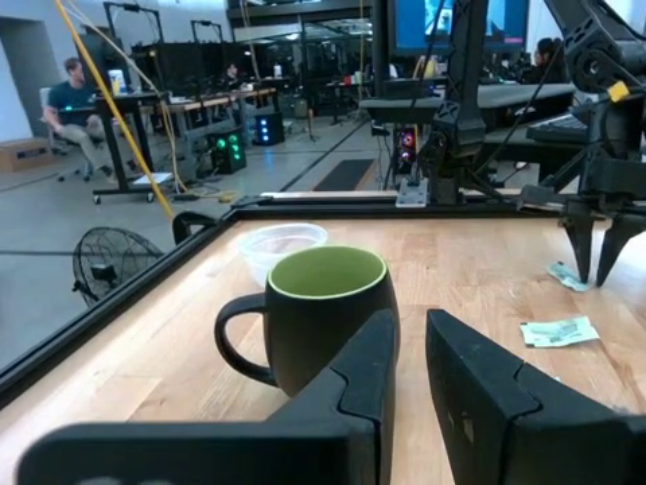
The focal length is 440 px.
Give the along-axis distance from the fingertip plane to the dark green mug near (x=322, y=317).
5.7 in
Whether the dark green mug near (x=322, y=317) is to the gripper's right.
nope
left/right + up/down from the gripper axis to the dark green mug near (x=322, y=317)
left by 1.5 in and down by 3.1 in
